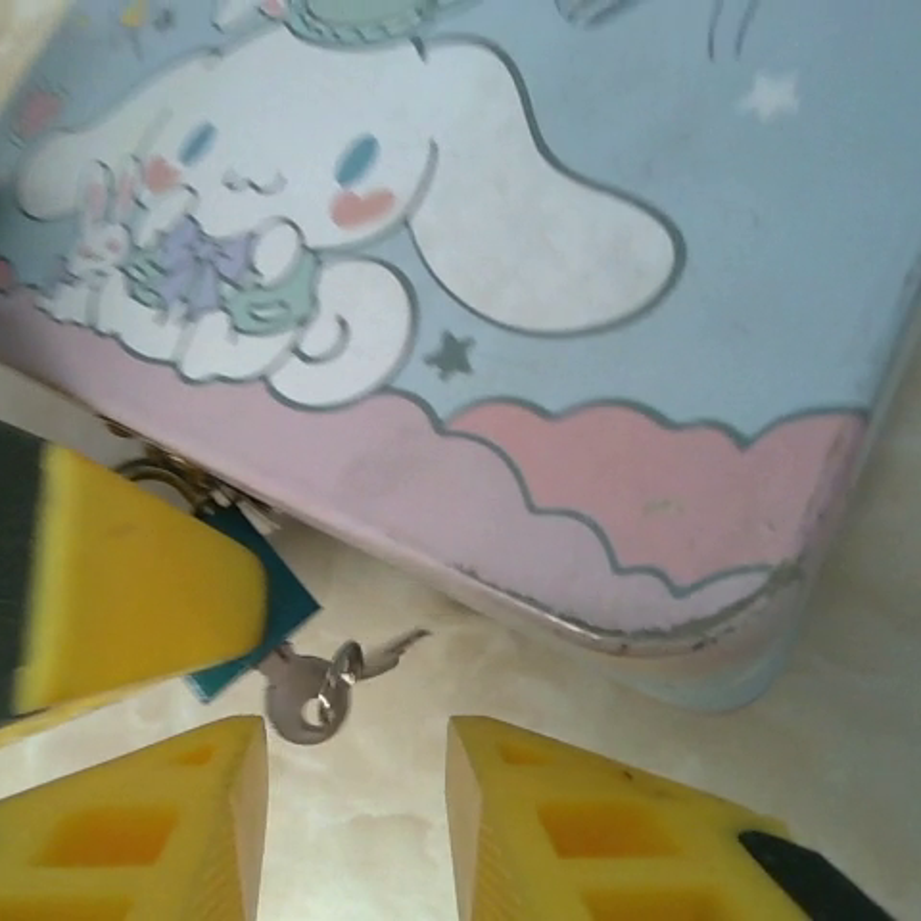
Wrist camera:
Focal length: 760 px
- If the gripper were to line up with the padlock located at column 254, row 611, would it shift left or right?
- left
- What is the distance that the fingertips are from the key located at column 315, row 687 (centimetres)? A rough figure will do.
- about 3 cm
